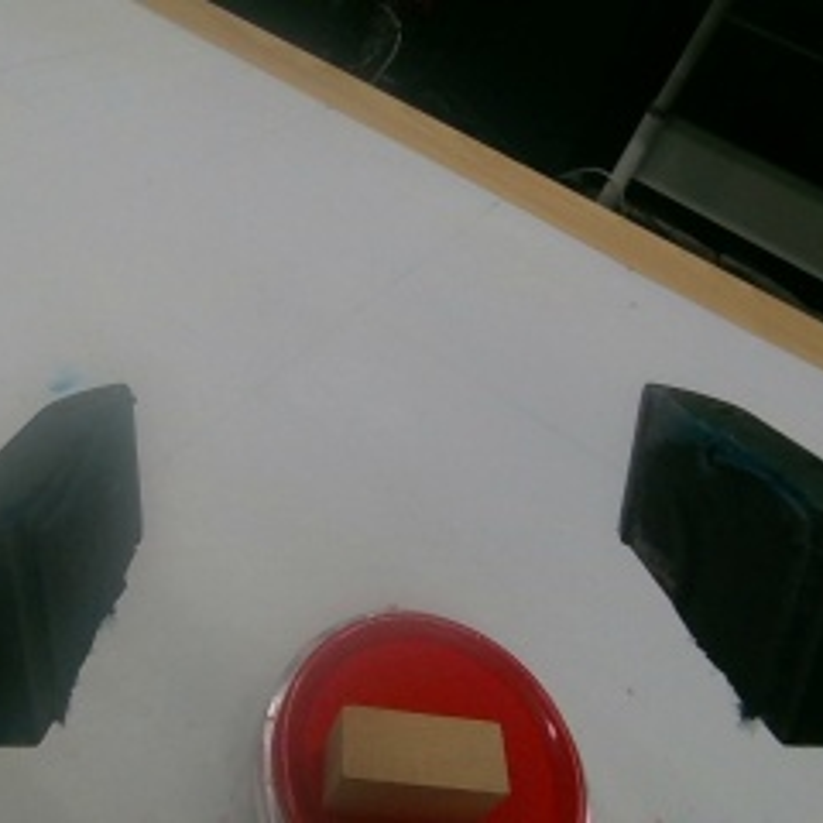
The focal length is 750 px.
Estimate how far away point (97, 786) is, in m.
0.169
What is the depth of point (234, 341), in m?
0.283
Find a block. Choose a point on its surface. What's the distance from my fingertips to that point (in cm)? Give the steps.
Where the fingertips would meet: at (383, 454), depth ~ 11.2 cm
Block: at (420, 759), depth ~ 15.1 cm
Ahead = object depth - fingertip depth = 15.1 - 11.2 = 3.9 cm
Right of the fingertips ~ 1.1 cm
Down from the fingertips ~ 6.4 cm
Straight-line distance = sqrt(ahead**2 + right**2 + down**2) = sqrt(3.9**2 + 1.1**2 + 6.4**2) = 7.6 cm
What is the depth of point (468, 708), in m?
0.185
